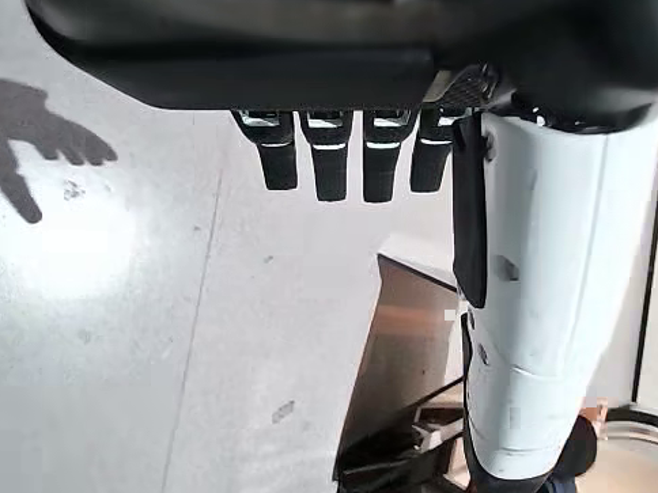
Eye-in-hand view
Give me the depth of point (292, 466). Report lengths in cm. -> I'd say 77.9 cm.
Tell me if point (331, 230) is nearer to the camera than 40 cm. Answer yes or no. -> no
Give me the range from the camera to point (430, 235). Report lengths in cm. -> Maybe 94.7 cm.
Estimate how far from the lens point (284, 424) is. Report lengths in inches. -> Around 29.9 in.
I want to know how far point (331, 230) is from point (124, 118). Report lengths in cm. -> Somewhere around 36.1 cm.
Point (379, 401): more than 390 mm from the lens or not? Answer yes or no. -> yes
